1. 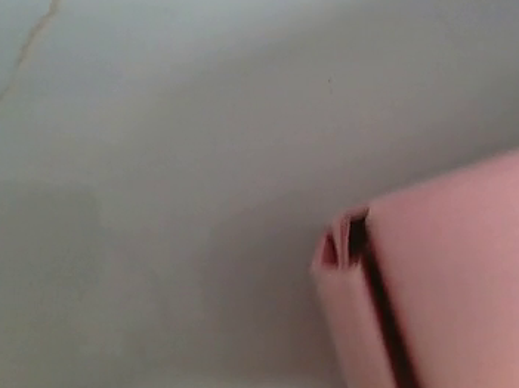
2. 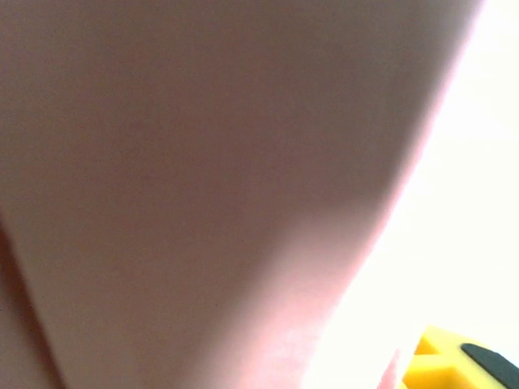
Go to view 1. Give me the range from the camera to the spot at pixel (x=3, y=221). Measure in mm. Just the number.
102
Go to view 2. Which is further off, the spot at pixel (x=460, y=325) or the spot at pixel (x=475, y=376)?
spot at pixel (x=460, y=325)
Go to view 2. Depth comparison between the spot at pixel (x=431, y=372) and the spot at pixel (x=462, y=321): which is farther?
spot at pixel (x=462, y=321)
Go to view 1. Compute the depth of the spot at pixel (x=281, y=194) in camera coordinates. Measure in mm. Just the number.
124
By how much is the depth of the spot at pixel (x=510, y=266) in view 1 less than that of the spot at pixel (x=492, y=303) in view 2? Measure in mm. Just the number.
34
